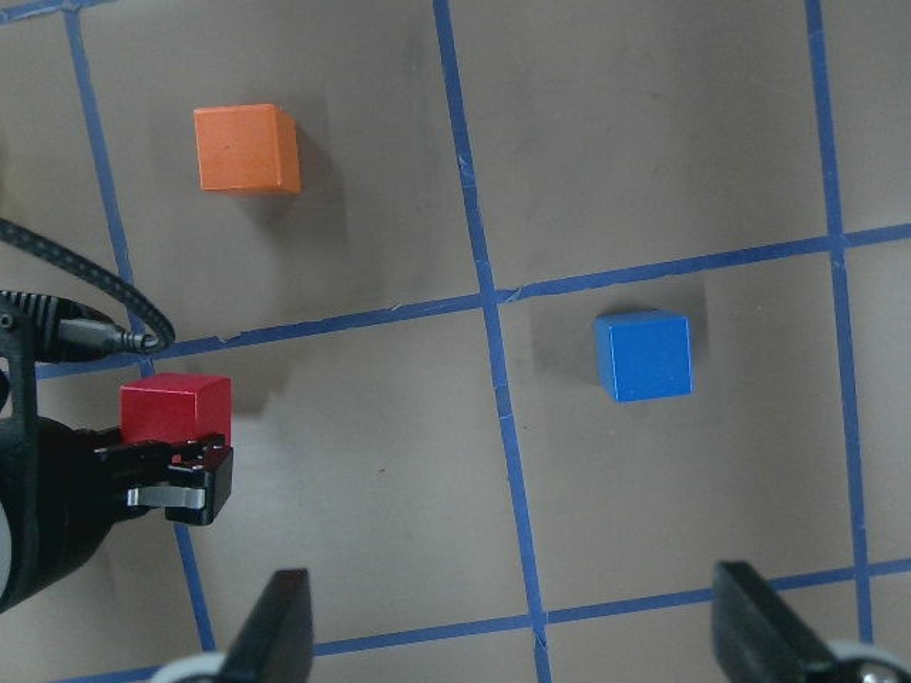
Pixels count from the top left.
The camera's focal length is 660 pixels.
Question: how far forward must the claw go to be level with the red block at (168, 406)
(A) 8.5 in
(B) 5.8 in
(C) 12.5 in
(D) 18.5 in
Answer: A

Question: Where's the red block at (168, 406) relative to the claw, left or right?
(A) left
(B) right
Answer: A

